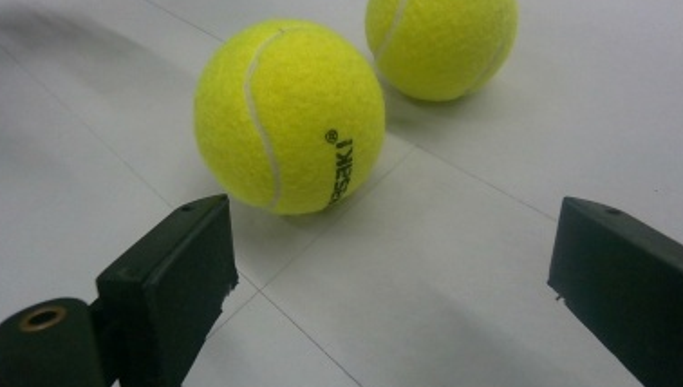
Now determine: the spot at (94,102) or the spot at (177,26), which is farther from the camera?
the spot at (177,26)
What's the depth of the spot at (132,192) in this frame in cm?
17.2 centimetres
How far is the spot at (143,131) from me, looking through this camera in cm?
19.7 centimetres
Between the spot at (477,243) and the spot at (561,20), what's closest to the camera?
the spot at (477,243)
What is the distance between the camera and the spot at (96,248) in cm?
15.4 centimetres
Tell me how far it is between the spot at (477,243) and the spot at (96,248). Give it in cm.
14.6 centimetres
